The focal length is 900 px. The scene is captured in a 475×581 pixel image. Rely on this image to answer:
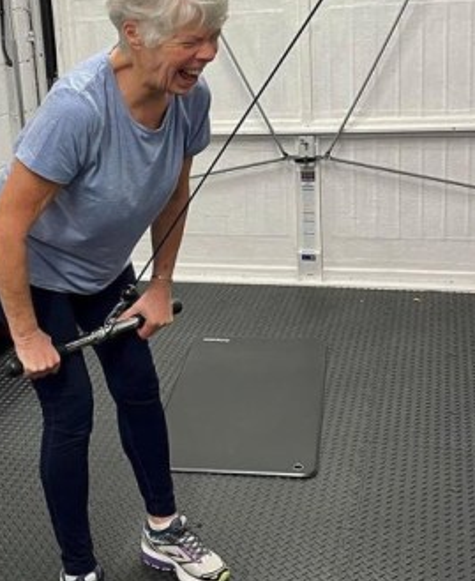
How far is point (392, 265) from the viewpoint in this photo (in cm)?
397

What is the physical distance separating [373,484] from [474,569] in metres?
0.39

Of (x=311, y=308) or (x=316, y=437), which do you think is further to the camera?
(x=311, y=308)

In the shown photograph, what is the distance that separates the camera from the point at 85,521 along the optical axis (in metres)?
1.95

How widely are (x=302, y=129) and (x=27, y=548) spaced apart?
7.17 feet

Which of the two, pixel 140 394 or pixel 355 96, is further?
pixel 355 96

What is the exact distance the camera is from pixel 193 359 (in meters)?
3.26

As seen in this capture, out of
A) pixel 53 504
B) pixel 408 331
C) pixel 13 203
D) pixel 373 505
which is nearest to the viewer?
pixel 13 203

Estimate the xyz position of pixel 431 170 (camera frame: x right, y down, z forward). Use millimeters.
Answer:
(802, -502, 3791)

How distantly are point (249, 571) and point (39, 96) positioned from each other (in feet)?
8.54

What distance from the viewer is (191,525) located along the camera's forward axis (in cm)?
234

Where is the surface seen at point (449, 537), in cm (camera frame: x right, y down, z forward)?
(50, 59, 230)

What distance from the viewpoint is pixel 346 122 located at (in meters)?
3.78

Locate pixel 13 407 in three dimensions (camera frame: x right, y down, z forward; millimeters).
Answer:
(-740, 383, 2975)

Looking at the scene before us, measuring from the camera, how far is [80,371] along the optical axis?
6.04 ft

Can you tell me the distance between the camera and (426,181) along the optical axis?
3.81m

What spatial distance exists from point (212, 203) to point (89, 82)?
243 cm

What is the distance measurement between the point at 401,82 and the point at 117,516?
86.0 inches

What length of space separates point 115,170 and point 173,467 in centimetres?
115

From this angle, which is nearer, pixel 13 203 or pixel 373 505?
pixel 13 203

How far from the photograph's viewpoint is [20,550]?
7.43 feet

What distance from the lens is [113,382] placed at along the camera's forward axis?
196 centimetres

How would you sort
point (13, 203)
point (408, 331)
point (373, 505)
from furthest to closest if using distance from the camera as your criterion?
point (408, 331)
point (373, 505)
point (13, 203)
